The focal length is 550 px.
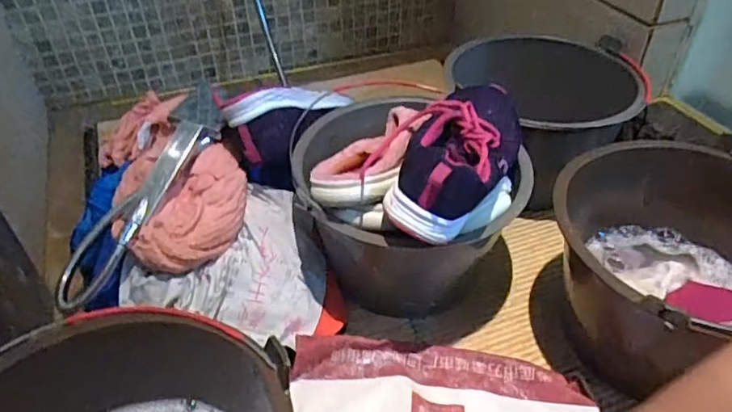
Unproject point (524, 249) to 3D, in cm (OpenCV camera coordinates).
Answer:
(22.2, 6.1, 77.3)

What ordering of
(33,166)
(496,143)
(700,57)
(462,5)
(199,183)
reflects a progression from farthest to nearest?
(462,5) > (33,166) > (700,57) > (199,183) > (496,143)

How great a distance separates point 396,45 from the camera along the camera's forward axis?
4.059 feet

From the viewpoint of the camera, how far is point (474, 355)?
24.47 inches

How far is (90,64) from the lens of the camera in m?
1.039

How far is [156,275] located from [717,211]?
689 millimetres

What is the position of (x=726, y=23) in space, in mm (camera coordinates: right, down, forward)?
(530, -267, 810)

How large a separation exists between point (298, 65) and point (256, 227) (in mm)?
581

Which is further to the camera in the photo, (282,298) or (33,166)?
(33,166)

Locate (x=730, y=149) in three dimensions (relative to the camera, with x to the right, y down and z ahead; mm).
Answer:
(404, -63, 611)

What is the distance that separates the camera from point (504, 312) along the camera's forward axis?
68.8cm

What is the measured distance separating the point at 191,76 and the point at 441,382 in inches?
32.13

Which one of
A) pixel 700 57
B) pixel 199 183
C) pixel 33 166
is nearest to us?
pixel 199 183

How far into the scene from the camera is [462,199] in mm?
499

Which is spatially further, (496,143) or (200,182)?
(200,182)

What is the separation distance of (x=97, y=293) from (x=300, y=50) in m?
0.688

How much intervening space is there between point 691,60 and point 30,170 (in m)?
1.129

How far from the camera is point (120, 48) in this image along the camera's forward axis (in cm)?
105.0

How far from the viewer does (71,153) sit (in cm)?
105.5

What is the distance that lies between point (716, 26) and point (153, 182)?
825 mm

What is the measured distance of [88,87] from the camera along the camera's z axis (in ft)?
3.455

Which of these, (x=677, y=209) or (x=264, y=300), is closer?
(x=264, y=300)

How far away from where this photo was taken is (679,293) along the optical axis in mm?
610
